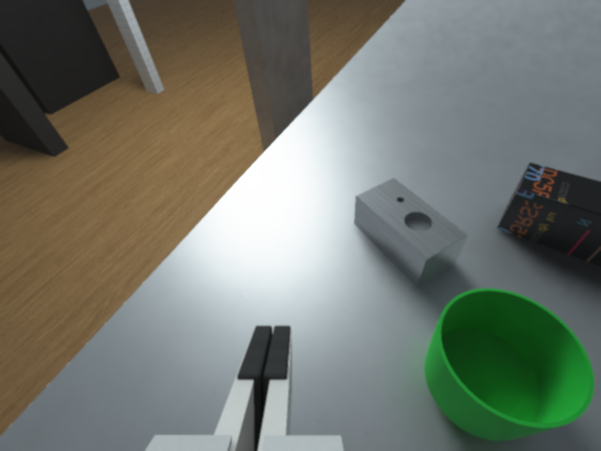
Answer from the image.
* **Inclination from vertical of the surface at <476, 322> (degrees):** 4
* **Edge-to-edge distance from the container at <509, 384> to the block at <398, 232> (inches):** 1.3
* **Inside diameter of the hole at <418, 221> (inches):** 0.7
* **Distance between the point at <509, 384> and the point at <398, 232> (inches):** 4.1
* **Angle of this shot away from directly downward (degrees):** 43
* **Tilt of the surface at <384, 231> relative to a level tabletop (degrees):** 90
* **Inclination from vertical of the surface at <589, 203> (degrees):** 90
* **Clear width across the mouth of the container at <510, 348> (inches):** 2.4
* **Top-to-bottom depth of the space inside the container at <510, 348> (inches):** 1.6
